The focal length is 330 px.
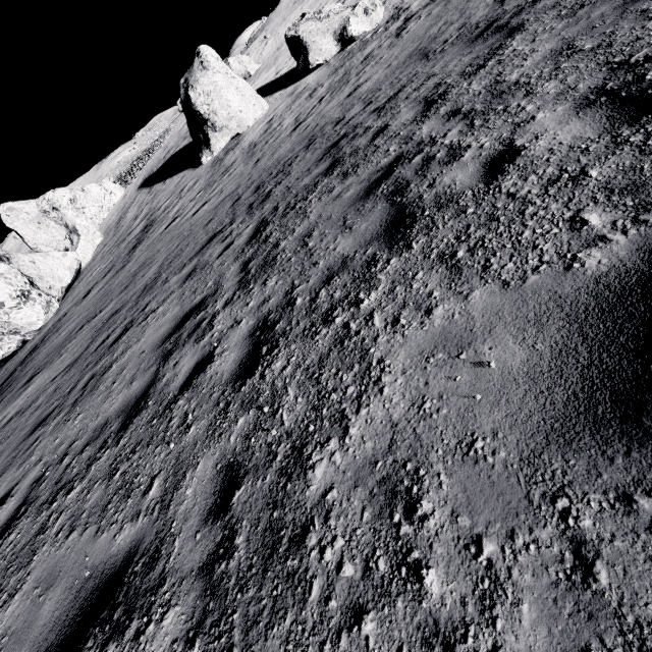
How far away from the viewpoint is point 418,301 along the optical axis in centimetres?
262

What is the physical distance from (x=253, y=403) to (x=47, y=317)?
25.8 metres

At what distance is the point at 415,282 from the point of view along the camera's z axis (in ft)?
9.17

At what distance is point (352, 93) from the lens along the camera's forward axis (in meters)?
11.9

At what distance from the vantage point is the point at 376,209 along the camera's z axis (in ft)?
13.9

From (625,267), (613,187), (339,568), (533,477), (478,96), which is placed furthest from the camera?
(478,96)

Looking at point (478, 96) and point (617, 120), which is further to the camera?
point (478, 96)

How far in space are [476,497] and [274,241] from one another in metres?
5.12

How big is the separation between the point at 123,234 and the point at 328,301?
27.4 m

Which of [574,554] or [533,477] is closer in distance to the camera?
[574,554]

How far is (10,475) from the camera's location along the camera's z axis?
18.2ft

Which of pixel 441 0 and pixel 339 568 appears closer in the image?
pixel 339 568

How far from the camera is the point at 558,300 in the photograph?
193 cm

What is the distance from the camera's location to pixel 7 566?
358 centimetres

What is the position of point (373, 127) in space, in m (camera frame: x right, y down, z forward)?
(1.05, -4.40, 7.24)

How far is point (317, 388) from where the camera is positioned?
2.62 meters

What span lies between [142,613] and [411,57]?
13799 millimetres

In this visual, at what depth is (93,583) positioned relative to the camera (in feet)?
8.62

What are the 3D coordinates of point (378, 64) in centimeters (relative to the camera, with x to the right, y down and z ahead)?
(207, -1032, 1288)

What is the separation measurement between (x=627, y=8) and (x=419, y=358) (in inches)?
216

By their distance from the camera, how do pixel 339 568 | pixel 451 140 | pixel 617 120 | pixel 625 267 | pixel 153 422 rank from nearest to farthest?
pixel 339 568 → pixel 625 267 → pixel 617 120 → pixel 153 422 → pixel 451 140

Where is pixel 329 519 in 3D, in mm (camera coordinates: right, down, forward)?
(20, 1092, 1845)

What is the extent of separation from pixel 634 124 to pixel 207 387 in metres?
4.55
